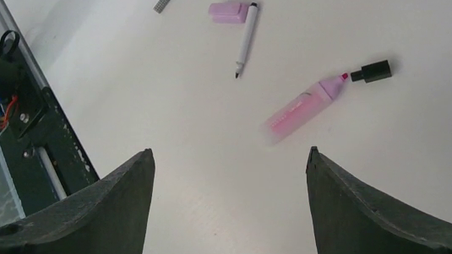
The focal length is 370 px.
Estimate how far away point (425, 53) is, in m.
0.312
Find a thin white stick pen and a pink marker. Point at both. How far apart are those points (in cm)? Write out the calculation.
Thin white stick pen: pixel (254, 6), depth ≈ 40.4 cm
Pink marker: pixel (322, 93), depth ≈ 33.6 cm
Difference across the image ≈ 11.7 cm
Depth difference = 40.4 - 33.6 = 6.8 cm
Total distance = sqrt(difference across the image^2 + depth difference^2) = sqrt(11.7^2 + 6.8^2) = 13.5 cm
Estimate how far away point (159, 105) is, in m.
0.436
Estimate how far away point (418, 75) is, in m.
0.309
